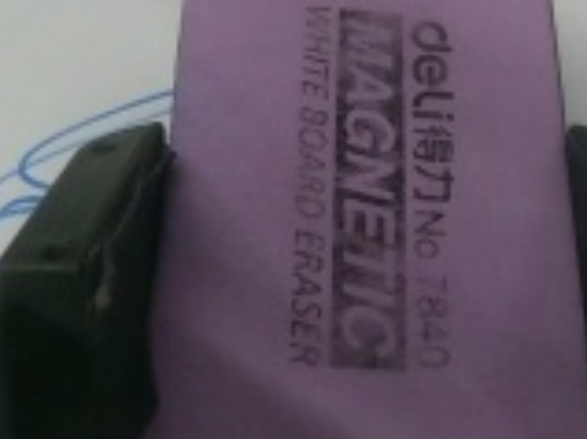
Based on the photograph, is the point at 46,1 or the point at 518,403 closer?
the point at 518,403

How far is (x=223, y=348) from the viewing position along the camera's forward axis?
88 mm

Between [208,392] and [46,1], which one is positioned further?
[46,1]

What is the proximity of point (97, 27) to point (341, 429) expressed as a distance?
0.466 ft

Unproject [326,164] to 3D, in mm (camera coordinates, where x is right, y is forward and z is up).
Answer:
(4, 94, 7)

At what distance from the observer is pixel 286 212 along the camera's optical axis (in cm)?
9.2

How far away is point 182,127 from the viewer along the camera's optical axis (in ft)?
0.313

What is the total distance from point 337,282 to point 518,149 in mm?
27

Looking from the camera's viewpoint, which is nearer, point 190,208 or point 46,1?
point 190,208

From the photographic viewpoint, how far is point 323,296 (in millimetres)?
89

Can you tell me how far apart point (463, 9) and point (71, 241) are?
5.9cm

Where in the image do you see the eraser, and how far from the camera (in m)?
(371, 186), 0.093 m

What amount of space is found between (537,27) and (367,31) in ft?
0.074

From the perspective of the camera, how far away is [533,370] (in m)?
0.088

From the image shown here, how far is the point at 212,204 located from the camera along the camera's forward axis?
92mm

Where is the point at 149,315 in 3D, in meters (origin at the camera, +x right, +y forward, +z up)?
(-0.016, 0.088, -0.010)

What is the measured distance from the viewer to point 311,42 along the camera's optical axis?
0.099 m

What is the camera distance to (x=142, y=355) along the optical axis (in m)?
0.084

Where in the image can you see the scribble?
(38, 178)
